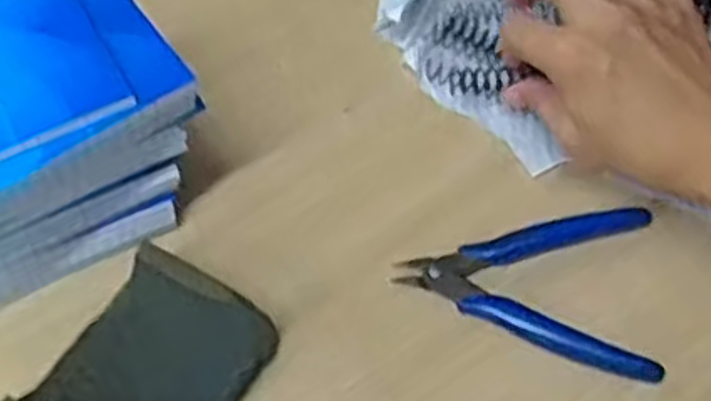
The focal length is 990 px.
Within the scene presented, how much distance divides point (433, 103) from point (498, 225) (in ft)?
0.263

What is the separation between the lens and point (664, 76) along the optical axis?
1.378 feet

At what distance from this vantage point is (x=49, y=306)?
0.458 metres

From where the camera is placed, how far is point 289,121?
522mm

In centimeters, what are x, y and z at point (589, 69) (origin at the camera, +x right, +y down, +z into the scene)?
(10.1, -5.7, 42.2)

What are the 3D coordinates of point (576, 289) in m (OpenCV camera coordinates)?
(0.103, 0.041, 0.462)

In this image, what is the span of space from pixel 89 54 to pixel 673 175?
250mm

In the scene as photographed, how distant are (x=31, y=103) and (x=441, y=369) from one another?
8.12 inches

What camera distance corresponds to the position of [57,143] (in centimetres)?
37.9

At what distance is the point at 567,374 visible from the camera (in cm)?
44.4

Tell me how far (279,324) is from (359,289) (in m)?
0.040

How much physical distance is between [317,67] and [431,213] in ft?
0.378

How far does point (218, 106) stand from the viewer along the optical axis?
52.6 cm

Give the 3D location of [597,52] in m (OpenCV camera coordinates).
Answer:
(0.104, -0.063, 0.418)

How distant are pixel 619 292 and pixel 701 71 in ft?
0.366

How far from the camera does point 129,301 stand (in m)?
0.433

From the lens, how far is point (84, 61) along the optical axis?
0.401 meters

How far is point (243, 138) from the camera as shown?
514 millimetres
